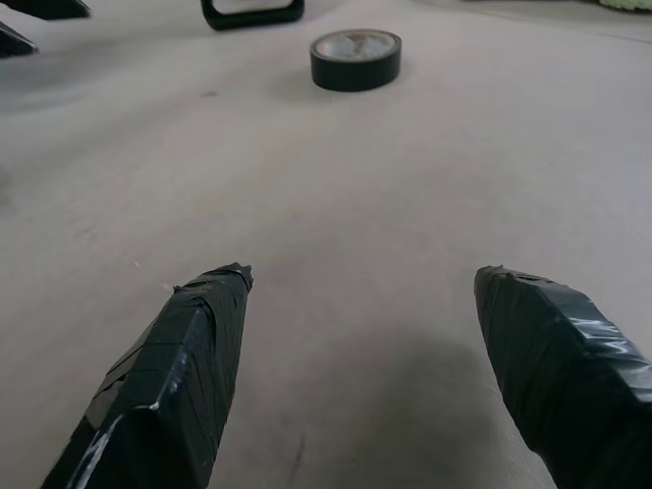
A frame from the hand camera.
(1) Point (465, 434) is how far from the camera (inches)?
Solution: Roughly 3.4 in
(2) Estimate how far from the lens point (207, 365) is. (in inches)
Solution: Roughly 2.7 in
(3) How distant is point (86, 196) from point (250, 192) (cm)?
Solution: Roughly 7.3 cm
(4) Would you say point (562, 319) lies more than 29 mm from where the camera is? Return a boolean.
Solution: True
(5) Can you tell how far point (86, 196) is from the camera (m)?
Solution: Roughly 0.171 m
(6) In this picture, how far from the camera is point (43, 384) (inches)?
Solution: Roughly 4.1 in
